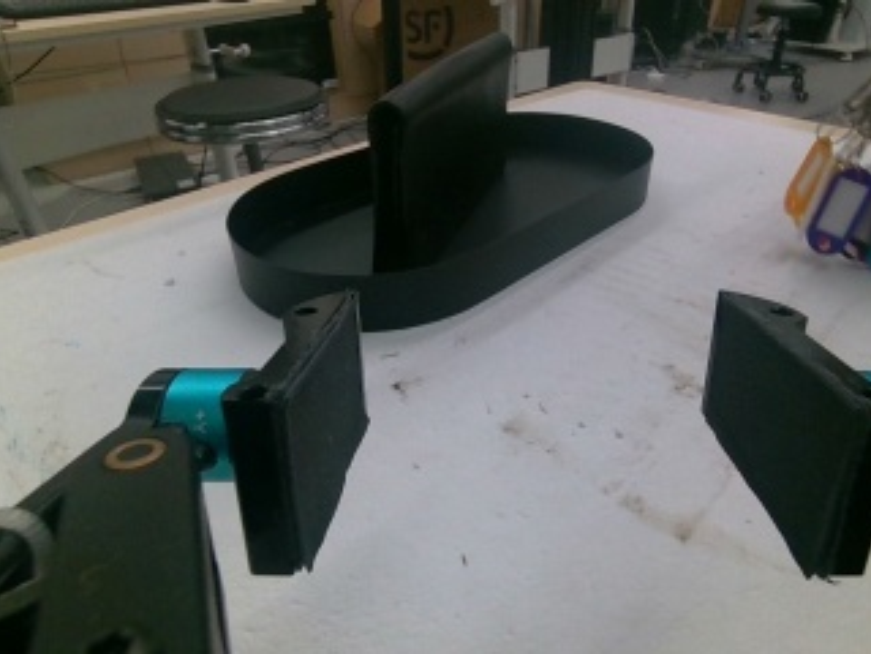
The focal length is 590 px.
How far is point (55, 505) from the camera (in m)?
0.06
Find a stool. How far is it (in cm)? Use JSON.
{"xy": [246, 110], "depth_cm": 104.1}
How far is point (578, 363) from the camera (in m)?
0.25
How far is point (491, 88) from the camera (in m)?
0.37
